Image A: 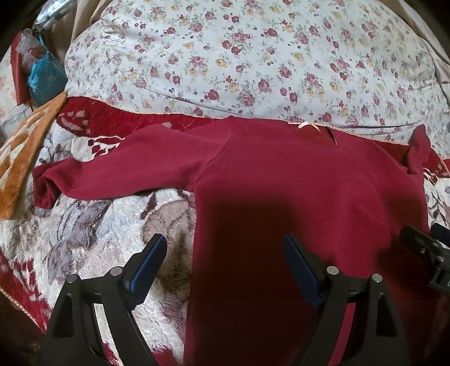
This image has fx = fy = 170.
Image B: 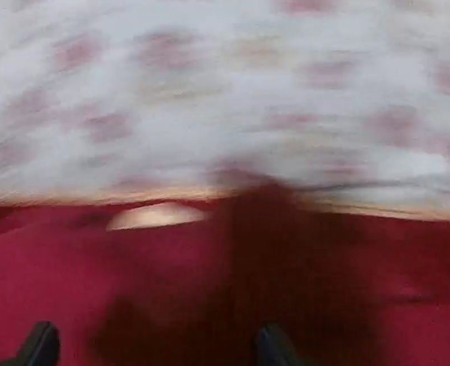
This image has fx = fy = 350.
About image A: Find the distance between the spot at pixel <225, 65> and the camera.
30.6cm
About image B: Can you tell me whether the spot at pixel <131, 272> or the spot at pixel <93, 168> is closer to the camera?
the spot at pixel <131, 272>
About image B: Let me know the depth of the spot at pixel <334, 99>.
20.4cm
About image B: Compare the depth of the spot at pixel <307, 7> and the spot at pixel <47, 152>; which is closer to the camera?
the spot at pixel <307, 7>
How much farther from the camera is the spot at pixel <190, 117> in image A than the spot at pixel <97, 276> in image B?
16.5cm
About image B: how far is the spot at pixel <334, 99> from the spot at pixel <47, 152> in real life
20.5cm
